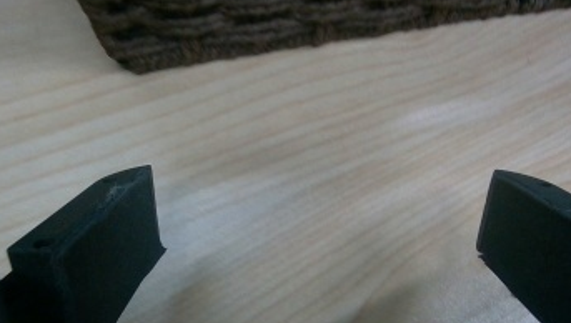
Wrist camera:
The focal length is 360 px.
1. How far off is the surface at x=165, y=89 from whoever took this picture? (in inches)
5.8 in
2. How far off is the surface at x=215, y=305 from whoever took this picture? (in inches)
4.2 in
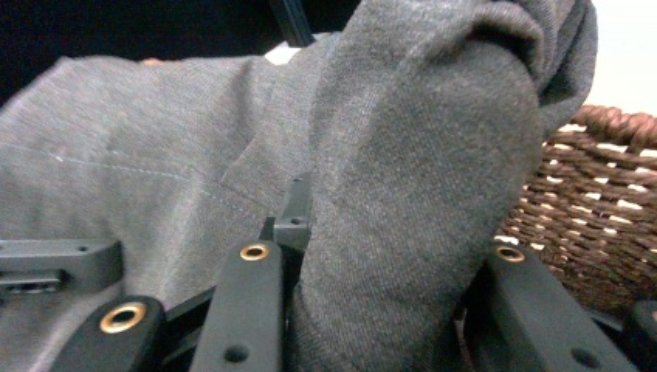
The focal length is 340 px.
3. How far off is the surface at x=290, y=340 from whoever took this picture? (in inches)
2.6 in
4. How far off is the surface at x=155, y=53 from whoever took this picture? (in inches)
42.1 in
